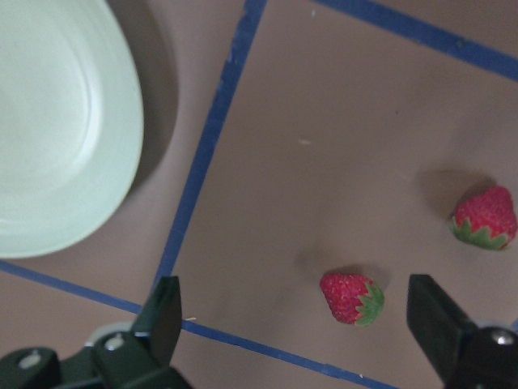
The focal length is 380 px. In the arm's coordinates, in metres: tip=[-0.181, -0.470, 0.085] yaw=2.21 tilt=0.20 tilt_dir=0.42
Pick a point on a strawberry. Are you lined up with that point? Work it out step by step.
Strawberry: at (354, 299)
Spot straight below the gripper: (292, 207)
Gap right in the image ≈ 0.038 m
Gap up in the image ≈ -0.052 m
Image right, in the arm's axes = (cos(yaw), sin(yaw)) = (cos(2.21), sin(2.21)) = (-0.597, 0.803)
Image up, in the arm's axes = (-sin(yaw), cos(yaw)) = (-0.803, -0.597)
Move = gap right × image right + gap up × image up = 0.038 × (-0.597, 0.803) + (-0.052) × (-0.803, -0.597) = (0.019, 0.062) m
New position = tip + move = (-0.181, -0.470) + (0.019, 0.062) = (-0.162, -0.408) m
Length of the move = √(0.019² + 0.062²) = 0.065 m
Lined up (within 0.02 m)? 0.065 ≥ 0.02, so no
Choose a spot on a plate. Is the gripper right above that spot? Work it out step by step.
Plate: at (73, 127)
Spot straight below the gripper: (292, 207)
Gap right in the image ≈ -0.123 m
Gap up in the image ≈ 0.051 m
Image right, in the arm's axes = (cos(yaw), sin(yaw)) = (cos(2.21), sin(2.21)) = (-0.597, 0.803)
Image up, in the arm's axes = (-sin(yaw), cos(yaw)) = (-0.803, -0.597)
Move = gap right × image right + gap up × image up = -0.123 × (-0.597, 0.803) + 0.051 × (-0.803, -0.597) = (0.032, -0.129) m
New position = tip + move = (-0.181, -0.470) + (0.032, -0.129) = (-0.149, -0.599) m
Length of the move = √(0.032² + (-0.129)²) = 0.133 m
Lined up (within 0.02 m)? 0.133 ≥ 0.02, so no
